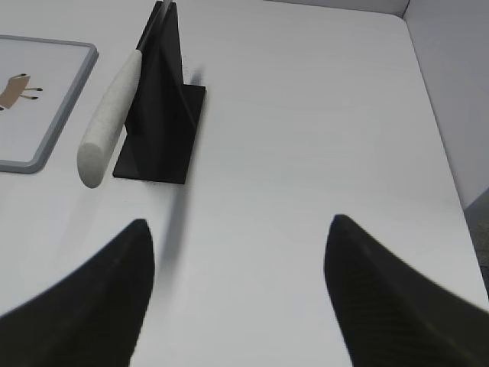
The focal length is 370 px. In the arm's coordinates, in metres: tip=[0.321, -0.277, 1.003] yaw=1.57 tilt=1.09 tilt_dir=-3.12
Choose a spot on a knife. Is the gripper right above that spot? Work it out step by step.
Knife: pixel (113, 115)
Spot straight below the gripper: below the image
Error right in the image ≈ -0.095 m
Error up in the image ≈ 0.151 m
Image right, in the arm's axes = (cos(yaw), sin(yaw)) = (cos(1.57), sin(1.57)) = (0.001, 1.000)
Image up, in the arm's axes = (-sin(yaw), cos(yaw)) = (-1.000, 0.001)
Move = error right · image right + error up · image up = -0.095 · (0.001, 1.000) + 0.151 · (-1.000, 0.001) = (-0.151, -0.095) m
Goal = tip + move = (0.321, -0.277) + (-0.151, -0.095) = (0.170, -0.372) m
Length of the move = √((-0.151)² + (-0.095)²) = 0.178 m
Lined up (within 0.02 m)? 0.178 ≥ 0.02, so no
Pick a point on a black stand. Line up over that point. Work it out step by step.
Black stand: pixel (164, 99)
Spot straight below the gripper: below the image
Error right in the image ≈ -0.083 m
Error up in the image ≈ 0.254 m
Image right, in the arm's axes = (cos(yaw), sin(yaw)) = (cos(1.57), sin(1.57)) = (0.001, 1.000)
Image up, in the arm's axes = (-sin(yaw), cos(yaw)) = (-1.000, 0.001)
Move = error right · image right + error up · image up = -0.083 · (0.001, 1.000) + 0.254 · (-1.000, 0.001) = (-0.254, -0.083) m
Goal = tip + move = (0.321, -0.277) + (-0.254, -0.083) = (0.067, -0.360) m
Length of the move = √((-0.254)² + (-0.083)²) = 0.267 m
Lined up before the move (within 0.02 m)? 0.267 ≥ 0.02, so no
